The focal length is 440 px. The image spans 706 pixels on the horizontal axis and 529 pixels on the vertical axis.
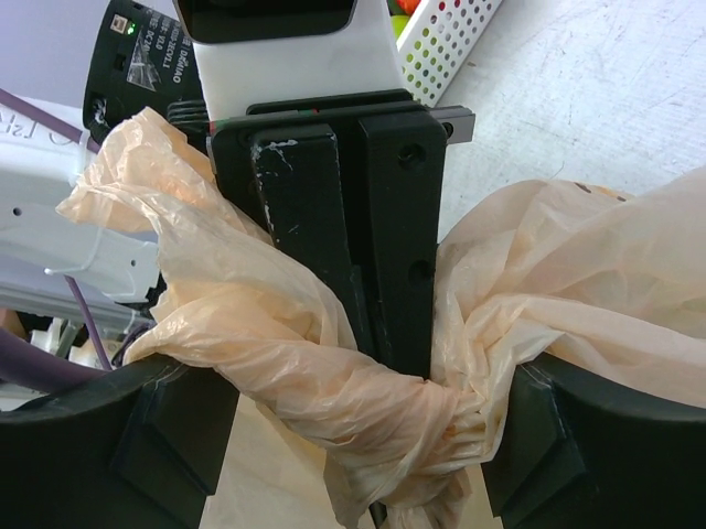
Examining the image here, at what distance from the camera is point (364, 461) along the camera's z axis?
0.103 metres

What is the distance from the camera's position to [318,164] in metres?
0.109

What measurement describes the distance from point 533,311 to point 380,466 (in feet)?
0.173

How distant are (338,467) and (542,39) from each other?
1.222ft

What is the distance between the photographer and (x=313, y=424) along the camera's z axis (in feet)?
0.318

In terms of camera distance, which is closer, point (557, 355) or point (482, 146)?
point (557, 355)

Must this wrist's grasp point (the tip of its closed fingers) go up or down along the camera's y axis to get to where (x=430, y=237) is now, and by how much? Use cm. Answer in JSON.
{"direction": "up", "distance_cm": 2.6}

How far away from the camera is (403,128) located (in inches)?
4.36

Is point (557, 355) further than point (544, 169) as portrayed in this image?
No

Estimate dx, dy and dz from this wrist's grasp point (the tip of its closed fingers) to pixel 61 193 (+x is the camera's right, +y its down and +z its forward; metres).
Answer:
(-0.166, -0.059, 0.101)

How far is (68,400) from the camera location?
0.074 meters

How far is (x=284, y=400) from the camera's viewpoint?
96 millimetres

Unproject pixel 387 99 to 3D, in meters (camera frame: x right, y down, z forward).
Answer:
(0.011, -0.048, 0.128)

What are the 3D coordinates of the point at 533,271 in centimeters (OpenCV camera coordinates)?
(5.2, 0.2, 12.2)

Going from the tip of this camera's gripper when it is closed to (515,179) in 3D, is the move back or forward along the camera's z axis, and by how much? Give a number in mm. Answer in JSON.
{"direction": "forward", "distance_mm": 180}

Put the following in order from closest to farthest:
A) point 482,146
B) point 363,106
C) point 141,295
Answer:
point 363,106 < point 482,146 < point 141,295

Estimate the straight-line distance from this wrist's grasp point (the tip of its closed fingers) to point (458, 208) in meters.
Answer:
0.242

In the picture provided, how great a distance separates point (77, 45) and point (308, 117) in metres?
0.658

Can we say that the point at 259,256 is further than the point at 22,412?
Yes

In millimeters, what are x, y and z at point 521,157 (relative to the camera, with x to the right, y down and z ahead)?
(131, -82, 332)

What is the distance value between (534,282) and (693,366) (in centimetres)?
4.2

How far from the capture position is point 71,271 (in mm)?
413

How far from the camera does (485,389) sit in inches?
4.09

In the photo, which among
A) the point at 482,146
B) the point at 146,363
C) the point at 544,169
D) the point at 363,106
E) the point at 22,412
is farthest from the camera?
the point at 482,146

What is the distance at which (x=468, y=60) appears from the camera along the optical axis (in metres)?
0.406

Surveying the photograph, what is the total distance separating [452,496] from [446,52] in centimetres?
36.9

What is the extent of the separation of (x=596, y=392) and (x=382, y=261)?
0.060 m
